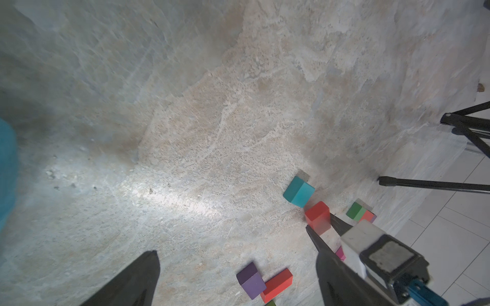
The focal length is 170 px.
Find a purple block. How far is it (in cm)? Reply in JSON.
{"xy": [249, 277], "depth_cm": 23.1}
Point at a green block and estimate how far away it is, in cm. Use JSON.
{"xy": [356, 207], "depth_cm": 32.6}
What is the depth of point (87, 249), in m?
0.127
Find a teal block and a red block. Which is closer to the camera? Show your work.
Teal block: at (298, 192), depth ≈ 20.3 cm
Red block: at (317, 215), depth ≈ 24.0 cm
Depths: 20.3 < 24.0
Closer to the camera: teal block
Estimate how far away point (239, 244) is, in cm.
21.4
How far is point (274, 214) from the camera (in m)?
0.223
